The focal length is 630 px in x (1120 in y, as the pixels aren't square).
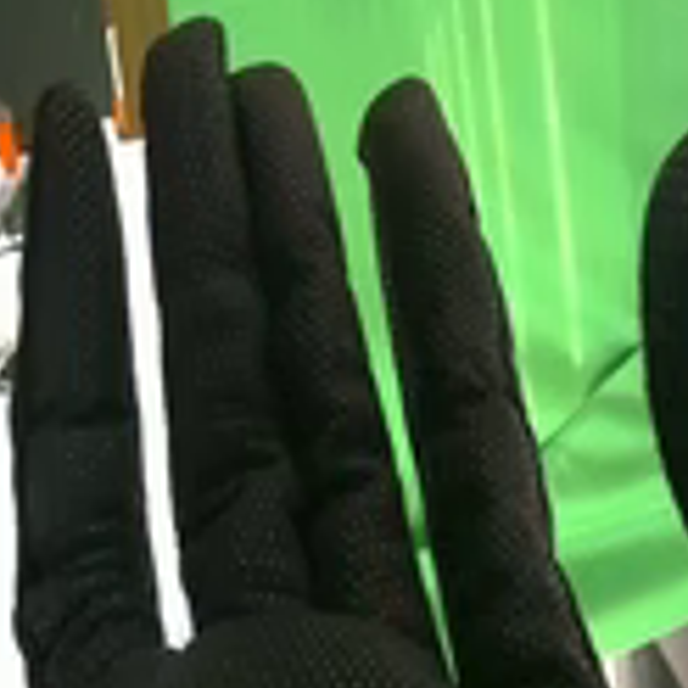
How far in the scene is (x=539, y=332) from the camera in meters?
1.25

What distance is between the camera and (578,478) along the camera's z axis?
1.20m

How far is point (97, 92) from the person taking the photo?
328 millimetres

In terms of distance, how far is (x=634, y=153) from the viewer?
1.22 meters

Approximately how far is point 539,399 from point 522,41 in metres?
0.40

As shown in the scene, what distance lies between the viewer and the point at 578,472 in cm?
119.7

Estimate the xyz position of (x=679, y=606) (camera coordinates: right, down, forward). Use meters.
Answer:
(0.643, 0.283, 1.219)

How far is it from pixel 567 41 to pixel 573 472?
469mm

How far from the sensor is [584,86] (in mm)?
1223

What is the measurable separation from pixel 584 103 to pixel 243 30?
0.68 meters

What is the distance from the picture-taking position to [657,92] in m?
1.21

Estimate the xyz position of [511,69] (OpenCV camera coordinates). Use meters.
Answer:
(0.330, -0.304, 1.232)

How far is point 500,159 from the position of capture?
4.080 feet

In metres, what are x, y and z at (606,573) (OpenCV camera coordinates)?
(0.502, 0.246, 1.216)

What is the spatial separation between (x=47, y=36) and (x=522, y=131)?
1.08 metres

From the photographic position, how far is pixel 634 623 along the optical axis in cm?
122.6

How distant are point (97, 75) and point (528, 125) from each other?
104.3 centimetres
